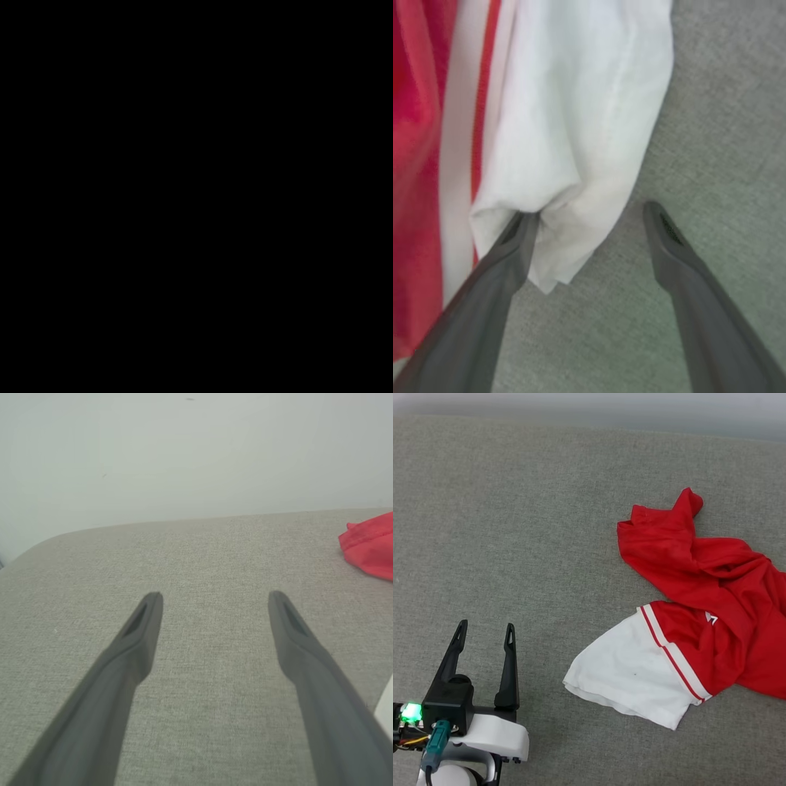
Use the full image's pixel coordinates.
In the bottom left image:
Quick one: depth of the pale wall at pixel (227, 448)? (in inches) Round it. Just the number. Answer: 20
Calculate the distance from the pale wall at pixel (227, 448) to pixel (210, 652). (in inches) Round it. Just the number. Answer: 18
distance camera pixel (93, 577)
(in inches) Round it. Just the number. Answer: 13
which is nearer, pixel (210, 652) or pixel (182, 496) Answer: pixel (210, 652)
How much distance lies between pixel (182, 436) and pixel (235, 591), point to point? (in inches) Round it. Just the number. Answer: 16
Could you tell me how far apart pixel (373, 651) and pixel (1, 477) really are? (in inches) Round it. Just the number. Answer: 31
